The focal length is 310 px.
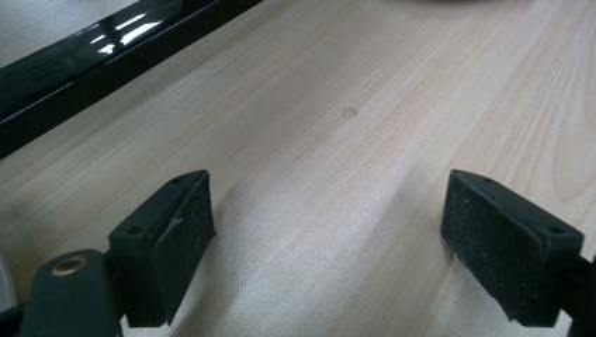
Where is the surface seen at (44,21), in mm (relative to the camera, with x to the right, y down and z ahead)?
(-128, -74, 153)

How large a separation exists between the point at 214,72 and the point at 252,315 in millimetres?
102

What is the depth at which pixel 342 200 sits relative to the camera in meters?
0.11

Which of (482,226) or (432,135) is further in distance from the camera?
(432,135)

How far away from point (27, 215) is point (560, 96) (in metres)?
0.22

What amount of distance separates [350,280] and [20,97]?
138 millimetres

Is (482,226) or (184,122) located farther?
(184,122)

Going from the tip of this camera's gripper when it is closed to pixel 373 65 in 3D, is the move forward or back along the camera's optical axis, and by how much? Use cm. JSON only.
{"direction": "forward", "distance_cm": 2.8}

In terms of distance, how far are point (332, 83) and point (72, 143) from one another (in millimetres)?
109

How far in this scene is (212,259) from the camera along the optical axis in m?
0.10

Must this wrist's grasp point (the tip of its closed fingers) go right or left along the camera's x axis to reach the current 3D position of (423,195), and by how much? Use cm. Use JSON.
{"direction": "right", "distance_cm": 3.5}

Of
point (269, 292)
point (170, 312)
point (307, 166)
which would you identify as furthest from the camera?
point (307, 166)

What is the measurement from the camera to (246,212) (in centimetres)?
10.6

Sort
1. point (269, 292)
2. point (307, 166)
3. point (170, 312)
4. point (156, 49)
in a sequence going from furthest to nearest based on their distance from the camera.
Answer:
point (156, 49) > point (307, 166) > point (269, 292) > point (170, 312)

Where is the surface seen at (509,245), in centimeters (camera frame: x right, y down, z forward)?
(4.5, 1.6, 6.4)

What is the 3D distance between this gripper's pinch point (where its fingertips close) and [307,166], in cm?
1.1

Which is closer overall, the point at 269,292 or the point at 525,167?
the point at 269,292

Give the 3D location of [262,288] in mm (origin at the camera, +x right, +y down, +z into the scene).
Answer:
(-11, 37, 94)

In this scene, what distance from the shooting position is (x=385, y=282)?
95 millimetres

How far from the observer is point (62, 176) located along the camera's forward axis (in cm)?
11.2

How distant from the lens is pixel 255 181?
0.11 metres

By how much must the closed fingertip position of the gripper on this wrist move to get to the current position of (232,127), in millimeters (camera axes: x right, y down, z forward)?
(-36, -24, 10)

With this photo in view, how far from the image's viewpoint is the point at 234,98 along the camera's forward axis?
0.13m

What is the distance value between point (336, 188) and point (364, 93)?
4.8 centimetres

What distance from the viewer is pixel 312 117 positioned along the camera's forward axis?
0.13 m

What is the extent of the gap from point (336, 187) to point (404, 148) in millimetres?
32

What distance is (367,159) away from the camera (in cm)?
11.7
